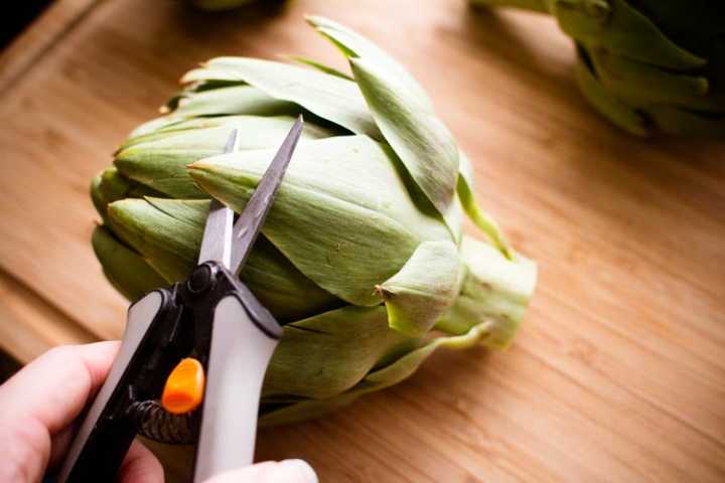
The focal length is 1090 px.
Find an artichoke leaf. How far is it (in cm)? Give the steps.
Position in the image: (332, 210)
Opposite edges: (201, 160), (449, 238)
Apparent size = √((449 − 201)² + (238 − 160)²) = 260 px
Real size ≈ 7.0 cm
Distance from the camera = focal length × real size / apparent size = 1090 × 7.0 / 260 = 29.3 cm
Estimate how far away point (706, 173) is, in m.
0.396
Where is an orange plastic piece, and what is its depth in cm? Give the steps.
Position in the image: (184, 387)
Opposite edges: (173, 413), (195, 359)
Apparent size = √((195 − 173)² + (413 − 359)²) = 58 px
Real size ≈ 1.4 cm
Distance from the camera = focal length × real size / apparent size = 1090 × 1.4 / 58 = 26.3 cm
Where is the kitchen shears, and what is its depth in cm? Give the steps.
Position in the image: (190, 354)
Opposite edges: (112, 478), (302, 122)
Apparent size = √((302 − 112)² + (478 − 122)²) = 404 px
Real size ≈ 10.3 cm
Distance from the camera = focal length × real size / apparent size = 1090 × 10.3 / 404 = 27.8 cm
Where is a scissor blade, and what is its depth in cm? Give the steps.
Position in the image: (263, 200)
Opposite edges: (231, 269), (301, 116)
Apparent size = √((301 − 231)² + (269 − 116)²) = 168 px
Real size ≈ 4.4 cm
Distance from the camera = focal length × real size / apparent size = 1090 × 4.4 / 168 = 28.5 cm
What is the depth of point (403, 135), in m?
0.311
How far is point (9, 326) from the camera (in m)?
0.374
